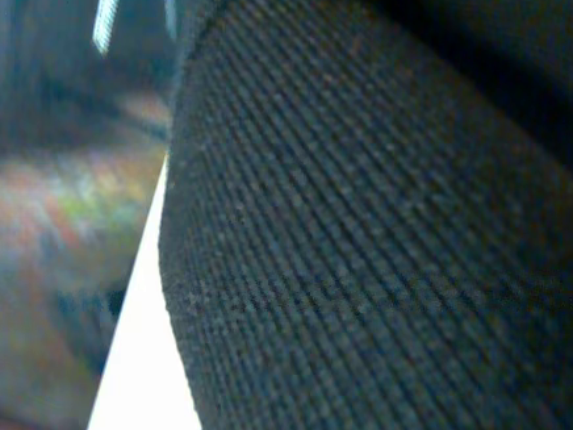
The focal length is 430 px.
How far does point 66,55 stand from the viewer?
6.944 feet

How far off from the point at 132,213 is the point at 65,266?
1.251 feet

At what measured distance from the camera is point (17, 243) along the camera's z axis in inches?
79.23

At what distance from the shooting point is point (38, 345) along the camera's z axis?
1976 millimetres

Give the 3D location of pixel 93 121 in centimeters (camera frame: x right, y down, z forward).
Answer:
(-93.5, -45.6, 211.1)

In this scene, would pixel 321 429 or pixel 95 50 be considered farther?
pixel 95 50

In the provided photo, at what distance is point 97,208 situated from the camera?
2.061 m

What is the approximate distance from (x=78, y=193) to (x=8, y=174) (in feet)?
1.079

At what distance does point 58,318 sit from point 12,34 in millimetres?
1372

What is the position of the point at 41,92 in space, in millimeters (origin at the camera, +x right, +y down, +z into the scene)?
(-1181, -591, 2094)

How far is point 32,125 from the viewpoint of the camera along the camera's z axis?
207.7cm

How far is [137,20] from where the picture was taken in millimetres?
2152

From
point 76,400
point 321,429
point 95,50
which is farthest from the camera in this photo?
point 95,50

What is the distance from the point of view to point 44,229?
2031 millimetres

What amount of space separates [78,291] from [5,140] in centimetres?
79.6

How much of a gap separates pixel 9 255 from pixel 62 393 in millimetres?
672

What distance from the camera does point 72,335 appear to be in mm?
1992

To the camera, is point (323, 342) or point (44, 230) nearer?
point (323, 342)

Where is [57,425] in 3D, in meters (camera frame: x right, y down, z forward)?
(-1.025, 0.942, 1.957)

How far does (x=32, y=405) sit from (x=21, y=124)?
1.295 meters

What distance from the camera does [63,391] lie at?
1971 millimetres

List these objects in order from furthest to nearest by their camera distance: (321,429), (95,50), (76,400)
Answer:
(95,50), (76,400), (321,429)
